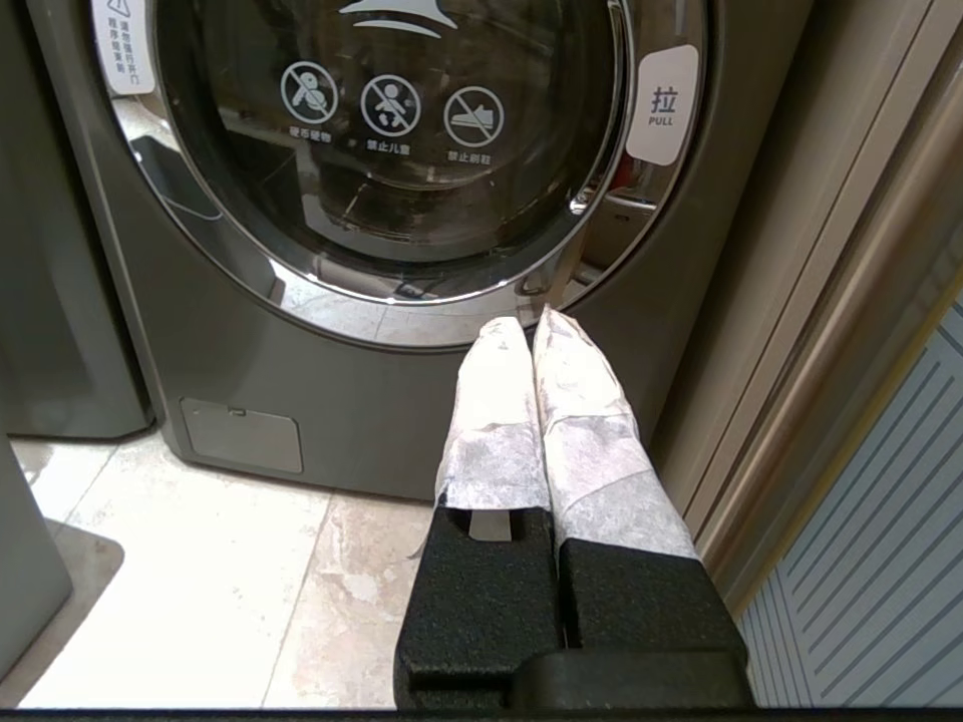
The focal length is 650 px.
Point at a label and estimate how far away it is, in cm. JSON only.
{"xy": [667, 68], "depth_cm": 55.0}
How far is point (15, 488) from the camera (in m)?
0.64
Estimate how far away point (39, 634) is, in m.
0.73
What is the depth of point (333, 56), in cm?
56.9
